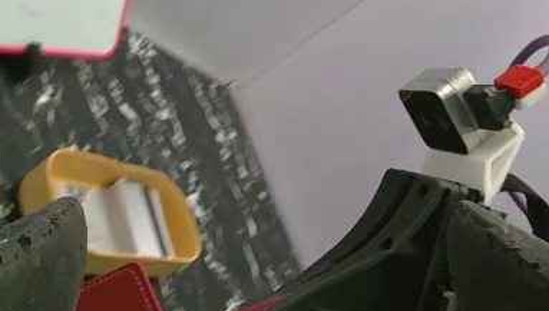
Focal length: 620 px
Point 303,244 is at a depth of 98.0 cm.
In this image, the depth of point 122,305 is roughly 27.6 cm.
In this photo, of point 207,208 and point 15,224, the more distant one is point 207,208.
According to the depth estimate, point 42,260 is 12.2 cm from the camera.
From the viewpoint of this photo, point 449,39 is 95.3 cm away.
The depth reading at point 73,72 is 69.1 cm.
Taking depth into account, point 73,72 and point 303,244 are 45.8 cm apart.
